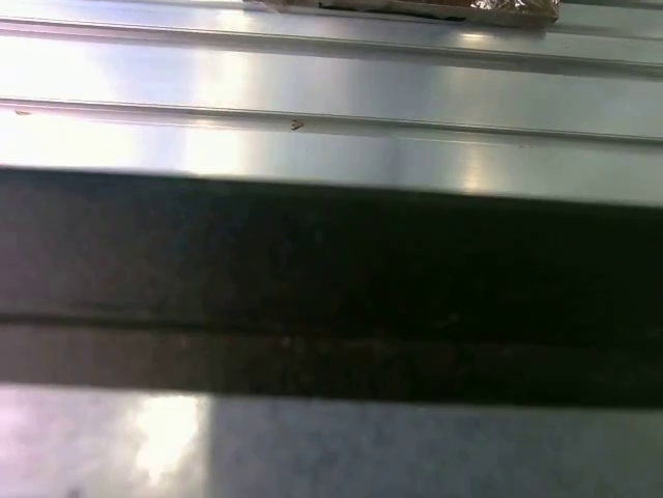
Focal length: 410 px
**Question:** What's the 3D distance the spot at pixel 579,150 to the spot at pixel 621,65 (m)? Number only.
**Answer:** 0.052

**Question:** how far between the spot at pixel 324,132 and the spot at pixel 247,81
I need it in m. Number only.
**Answer:** 0.046

**Question:** If I'm looking through this camera, how far away is the spot at pixel 621,65 (m)? Number only.
**Answer:** 0.213

